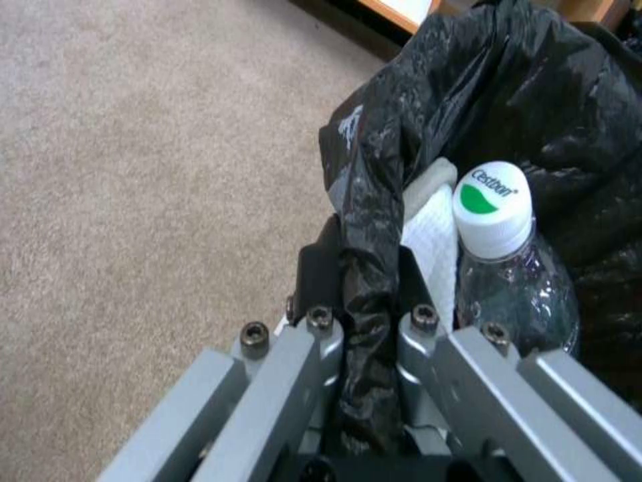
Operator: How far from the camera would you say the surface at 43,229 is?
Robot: Somewhere near 40.2 cm.
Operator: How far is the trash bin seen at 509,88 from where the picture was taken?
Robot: Somewhere near 15.7 cm.
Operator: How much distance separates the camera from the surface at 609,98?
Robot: I'd estimate 15.8 cm.
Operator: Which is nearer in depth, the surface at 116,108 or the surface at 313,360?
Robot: It looks like the surface at 313,360 is nearer.
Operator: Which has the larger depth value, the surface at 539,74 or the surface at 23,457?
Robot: The more distant is the surface at 23,457.
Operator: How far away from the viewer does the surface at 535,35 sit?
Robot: The depth is 14.8 cm.
